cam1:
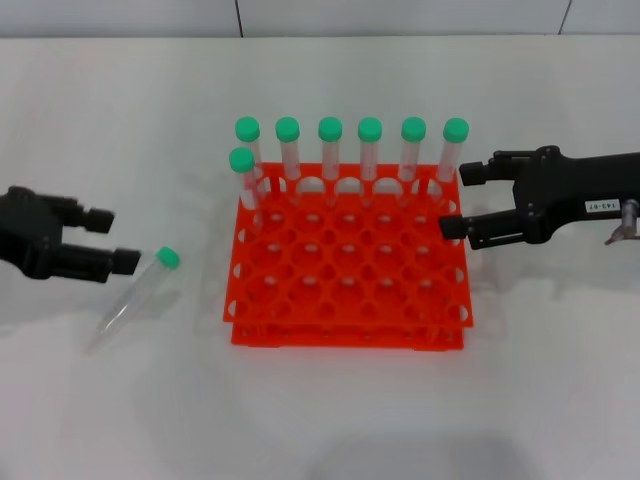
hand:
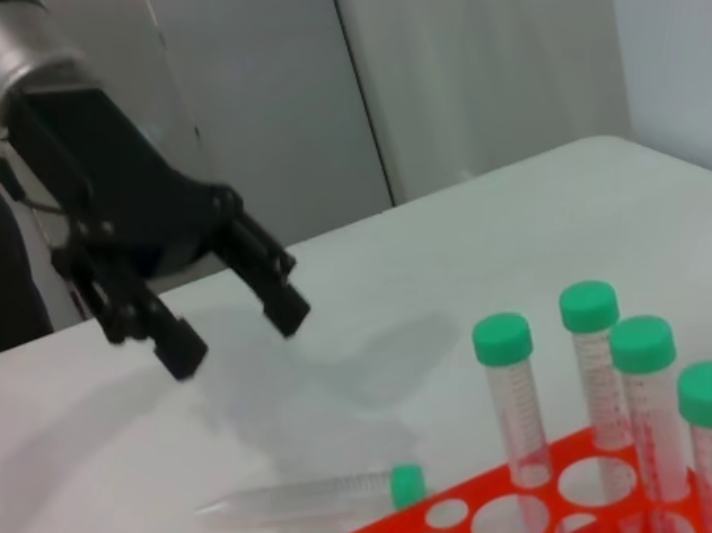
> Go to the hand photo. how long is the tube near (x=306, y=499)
roughly 11.6 centimeters
